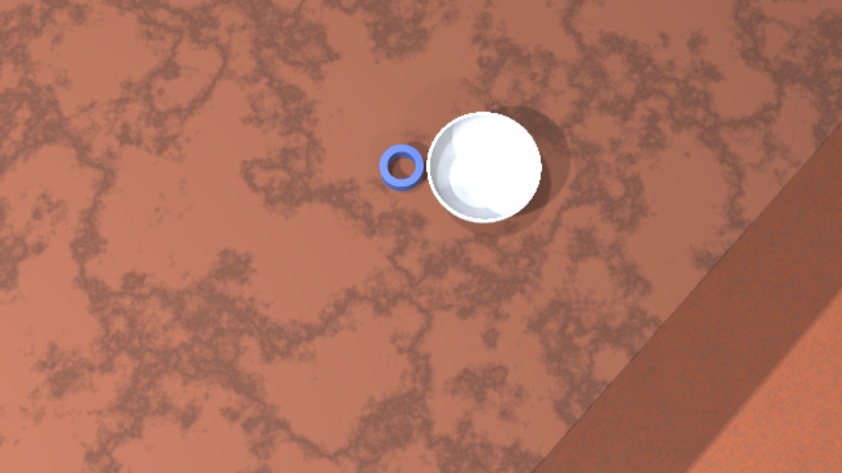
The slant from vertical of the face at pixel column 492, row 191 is 90°.
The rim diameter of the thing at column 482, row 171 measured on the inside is 11.6 centimeters.
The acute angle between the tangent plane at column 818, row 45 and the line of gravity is 90°.
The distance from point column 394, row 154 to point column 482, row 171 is 10.0 centimeters.
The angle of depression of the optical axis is 78°.
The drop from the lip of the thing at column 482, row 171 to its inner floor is 4.1 centimeters.
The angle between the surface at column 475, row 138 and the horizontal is 45°.
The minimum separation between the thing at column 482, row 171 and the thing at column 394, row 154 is 1.1 centimeters.
